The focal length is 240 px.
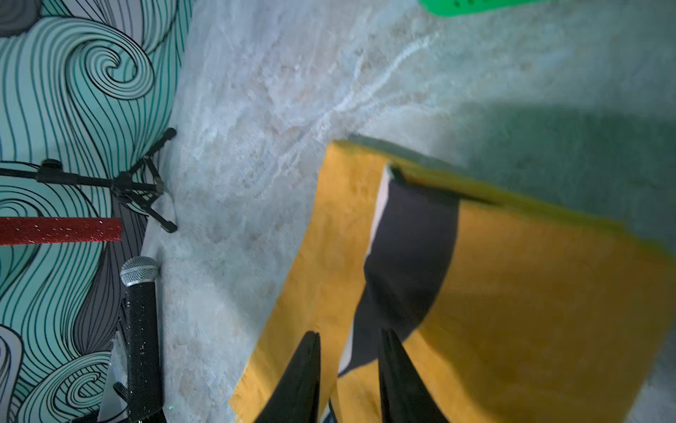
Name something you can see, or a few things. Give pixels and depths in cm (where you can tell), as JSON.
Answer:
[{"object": "stand", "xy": [125, 183], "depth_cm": 42.9}, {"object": "pillowcase", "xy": [530, 311]}]

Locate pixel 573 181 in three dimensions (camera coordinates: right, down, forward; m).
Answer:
(0.111, -0.012, 0.112)

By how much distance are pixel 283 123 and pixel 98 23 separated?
0.475 meters

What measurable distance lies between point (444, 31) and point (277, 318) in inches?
9.91

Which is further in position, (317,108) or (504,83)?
(317,108)

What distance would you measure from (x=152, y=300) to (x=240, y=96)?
356 millimetres

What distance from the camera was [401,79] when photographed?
0.172 metres

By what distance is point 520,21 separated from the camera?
0.131 metres

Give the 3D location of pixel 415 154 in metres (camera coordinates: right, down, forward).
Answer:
(0.051, -0.034, 0.159)

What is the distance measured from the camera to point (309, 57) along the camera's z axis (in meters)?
0.243

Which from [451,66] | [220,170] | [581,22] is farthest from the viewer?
[220,170]

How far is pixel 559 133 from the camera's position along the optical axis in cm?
11.6

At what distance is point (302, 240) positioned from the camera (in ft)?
0.690

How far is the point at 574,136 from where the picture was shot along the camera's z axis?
0.370 ft

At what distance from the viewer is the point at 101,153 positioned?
18.93 inches

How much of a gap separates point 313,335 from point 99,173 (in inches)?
25.09

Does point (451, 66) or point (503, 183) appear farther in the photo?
point (451, 66)

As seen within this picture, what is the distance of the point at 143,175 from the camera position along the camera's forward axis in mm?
462
